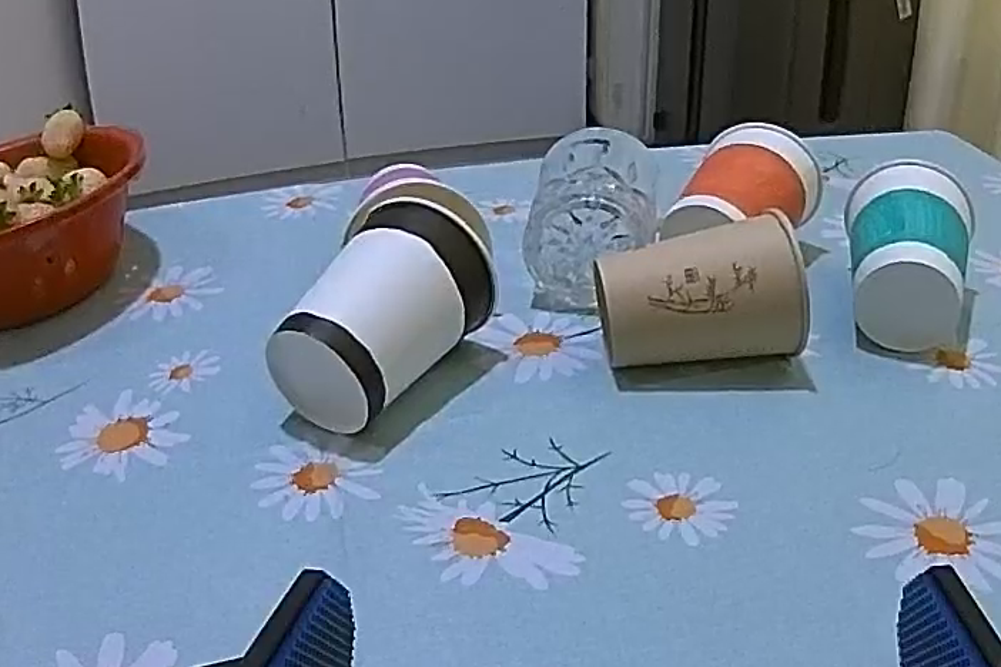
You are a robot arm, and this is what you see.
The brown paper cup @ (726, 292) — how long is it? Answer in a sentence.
It's about 91 mm long.
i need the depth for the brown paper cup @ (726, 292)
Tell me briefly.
Maybe 380 mm.
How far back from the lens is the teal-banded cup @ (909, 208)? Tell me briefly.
Around 429 mm.
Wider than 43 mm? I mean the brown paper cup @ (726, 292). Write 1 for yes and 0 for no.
1
